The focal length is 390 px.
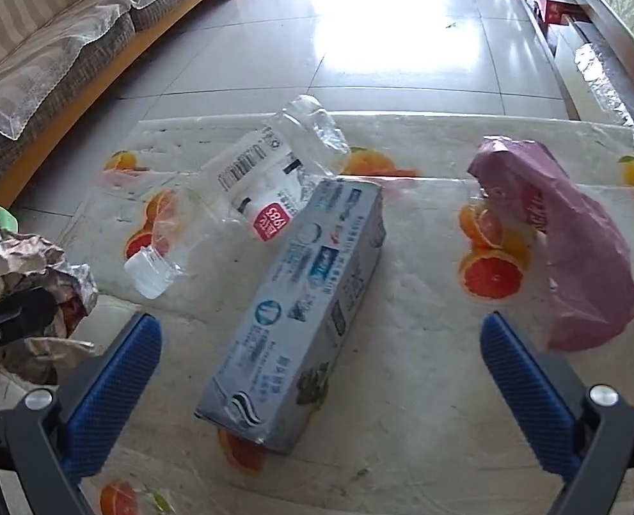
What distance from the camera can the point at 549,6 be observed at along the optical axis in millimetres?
776

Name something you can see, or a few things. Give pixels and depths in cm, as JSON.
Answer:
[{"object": "long grey-blue carton", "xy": [306, 308], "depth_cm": 18.1}]

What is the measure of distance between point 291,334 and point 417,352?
7.6 cm

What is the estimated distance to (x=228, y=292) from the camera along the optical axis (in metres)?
0.251

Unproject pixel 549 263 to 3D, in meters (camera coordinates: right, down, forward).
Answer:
(0.133, 0.008, 0.198)

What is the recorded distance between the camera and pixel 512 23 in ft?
4.041

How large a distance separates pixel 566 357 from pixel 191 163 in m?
0.322

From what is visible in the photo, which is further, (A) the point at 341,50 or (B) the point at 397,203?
(A) the point at 341,50

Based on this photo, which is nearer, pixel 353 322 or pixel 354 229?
pixel 354 229

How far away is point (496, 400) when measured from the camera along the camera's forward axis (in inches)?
7.19

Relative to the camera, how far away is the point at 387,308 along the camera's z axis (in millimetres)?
227

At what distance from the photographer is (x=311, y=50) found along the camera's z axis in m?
1.286

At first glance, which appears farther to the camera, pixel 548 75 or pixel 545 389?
pixel 548 75

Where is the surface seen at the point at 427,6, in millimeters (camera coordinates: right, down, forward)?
(481, -1060, 1390)

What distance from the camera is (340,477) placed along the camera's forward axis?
17.7cm

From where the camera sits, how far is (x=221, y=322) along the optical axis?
0.239 metres

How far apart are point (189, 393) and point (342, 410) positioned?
9.0 centimetres

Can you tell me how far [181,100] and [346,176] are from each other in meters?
1.175
